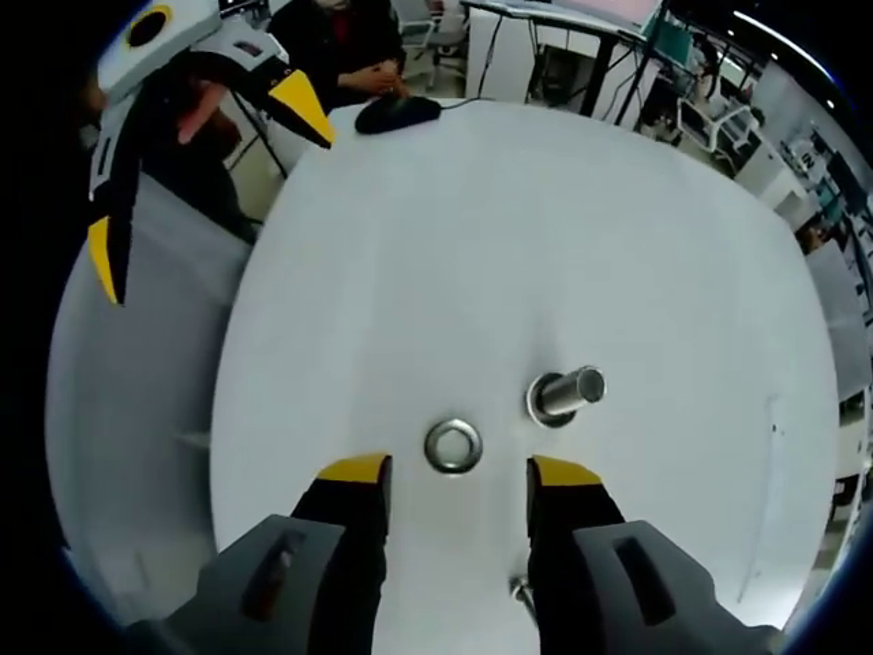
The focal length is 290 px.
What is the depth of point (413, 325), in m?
0.20
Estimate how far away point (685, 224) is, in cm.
24.6
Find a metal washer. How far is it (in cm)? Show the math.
Position in the image: (450, 426)
Edges: (424, 446), (482, 446)
Apparent size = 482 − 424 = 58 px
True size ≈ 3.5 cm
Depth = focal length × true size ÷ apparent size = 290 × 3.5 ÷ 58 = 17.5 cm
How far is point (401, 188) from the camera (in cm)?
24.5
